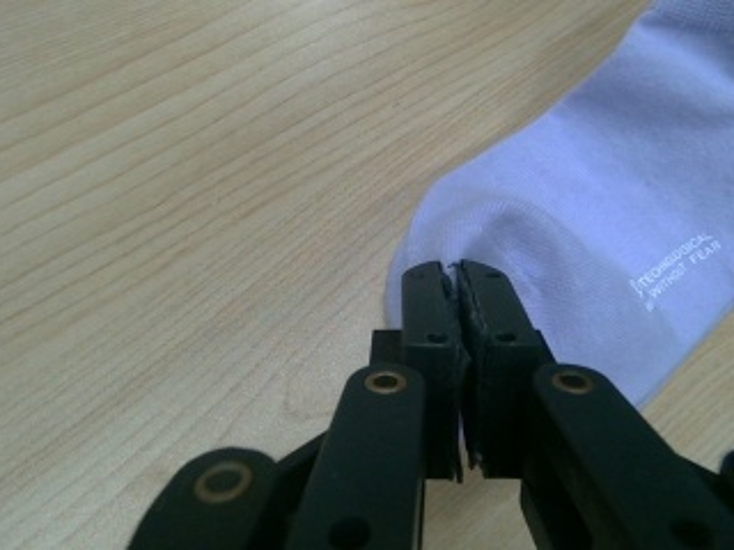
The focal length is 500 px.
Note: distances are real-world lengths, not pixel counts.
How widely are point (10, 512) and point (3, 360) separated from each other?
0.127ft

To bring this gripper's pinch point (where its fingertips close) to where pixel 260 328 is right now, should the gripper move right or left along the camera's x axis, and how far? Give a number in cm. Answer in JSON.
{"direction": "left", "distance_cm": 4.7}

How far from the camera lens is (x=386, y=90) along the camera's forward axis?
0.177m

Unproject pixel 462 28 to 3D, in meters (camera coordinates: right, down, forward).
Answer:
(0.037, -0.095, 0.189)

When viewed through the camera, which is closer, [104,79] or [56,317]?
[56,317]

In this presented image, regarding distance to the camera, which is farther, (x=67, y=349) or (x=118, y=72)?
(x=118, y=72)

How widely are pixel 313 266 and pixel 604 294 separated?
8.1 cm

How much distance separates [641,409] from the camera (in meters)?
0.131

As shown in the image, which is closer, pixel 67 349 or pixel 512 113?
pixel 67 349

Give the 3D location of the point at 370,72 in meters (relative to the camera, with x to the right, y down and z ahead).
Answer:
(0.002, -0.073, 0.180)

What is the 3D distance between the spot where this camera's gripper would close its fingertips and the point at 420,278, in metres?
0.020

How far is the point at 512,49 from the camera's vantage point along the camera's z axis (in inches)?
7.32

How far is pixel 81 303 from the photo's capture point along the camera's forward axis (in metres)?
0.145

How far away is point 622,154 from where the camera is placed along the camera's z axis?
0.488 ft

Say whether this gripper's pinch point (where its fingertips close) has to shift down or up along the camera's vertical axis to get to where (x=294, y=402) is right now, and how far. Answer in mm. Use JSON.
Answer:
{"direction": "down", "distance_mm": 27}

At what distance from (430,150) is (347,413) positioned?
122 millimetres

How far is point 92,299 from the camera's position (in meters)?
0.146

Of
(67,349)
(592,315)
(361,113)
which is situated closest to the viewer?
(592,315)

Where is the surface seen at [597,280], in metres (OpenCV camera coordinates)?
(0.057, 0.001, 0.120)

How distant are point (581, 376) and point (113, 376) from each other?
0.397 feet

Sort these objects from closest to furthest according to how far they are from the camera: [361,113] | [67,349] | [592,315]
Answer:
[592,315], [67,349], [361,113]

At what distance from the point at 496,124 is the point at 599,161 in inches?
1.54

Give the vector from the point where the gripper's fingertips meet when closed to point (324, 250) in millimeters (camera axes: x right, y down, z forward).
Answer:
(-30, -15, 40)

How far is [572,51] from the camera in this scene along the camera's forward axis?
186 mm

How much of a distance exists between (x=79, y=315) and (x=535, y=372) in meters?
0.128

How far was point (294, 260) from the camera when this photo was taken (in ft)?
0.497

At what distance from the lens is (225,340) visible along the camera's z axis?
14.2cm
